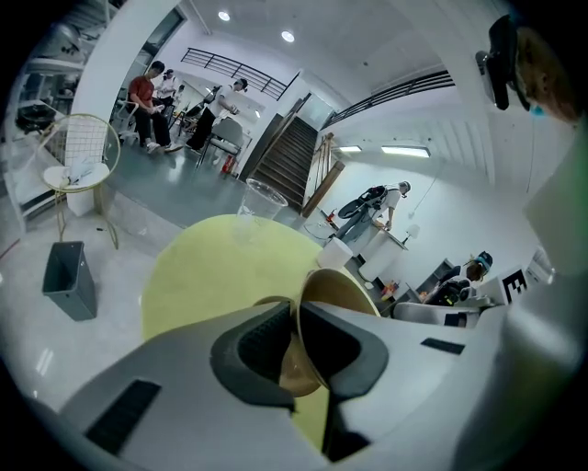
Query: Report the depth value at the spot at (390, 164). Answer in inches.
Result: It's 109.1 inches away.
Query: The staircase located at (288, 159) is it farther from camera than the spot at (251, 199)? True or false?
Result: True
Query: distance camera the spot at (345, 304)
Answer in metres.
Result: Close to 0.146 metres.
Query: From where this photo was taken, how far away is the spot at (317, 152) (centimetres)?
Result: 397.8 centimetres, roughly.
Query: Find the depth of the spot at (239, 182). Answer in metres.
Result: Depth: 2.142 metres.
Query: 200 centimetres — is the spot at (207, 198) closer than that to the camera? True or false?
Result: True
